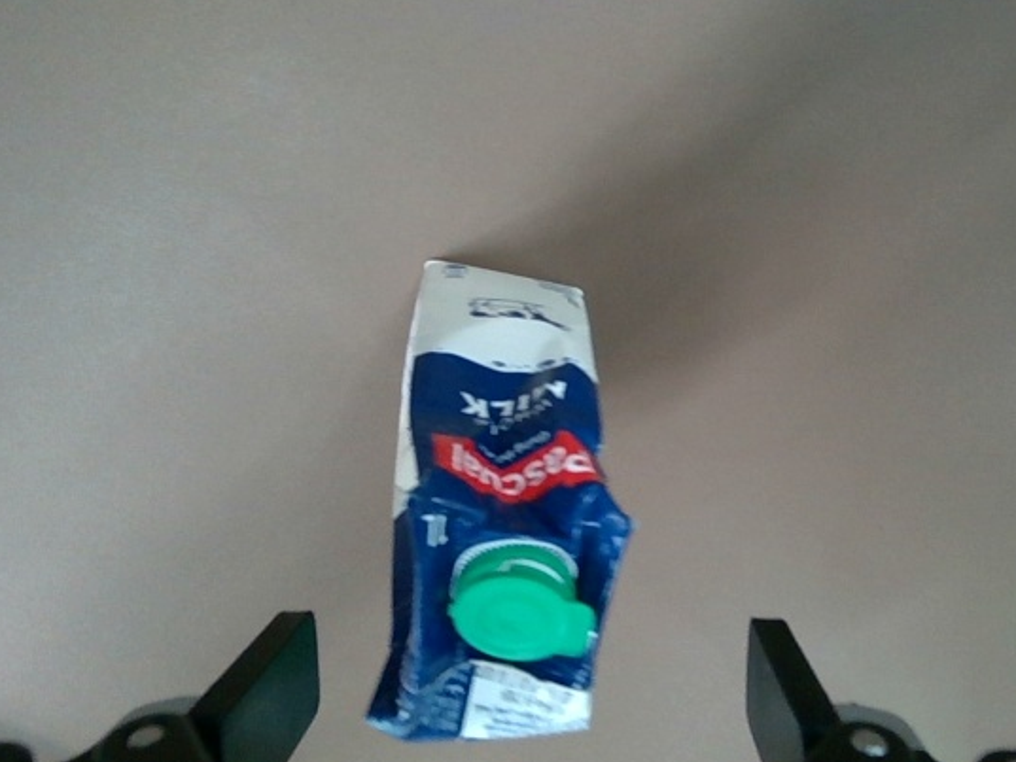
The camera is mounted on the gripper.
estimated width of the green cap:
3.0 cm
